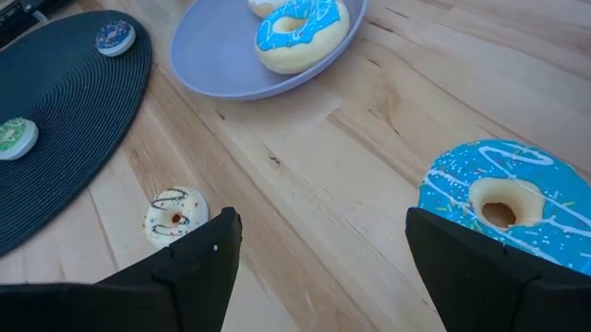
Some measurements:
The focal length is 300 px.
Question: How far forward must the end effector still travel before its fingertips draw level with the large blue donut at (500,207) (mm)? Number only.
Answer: 55

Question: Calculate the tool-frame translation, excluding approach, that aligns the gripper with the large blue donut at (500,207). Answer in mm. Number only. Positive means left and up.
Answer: (-105, -24)

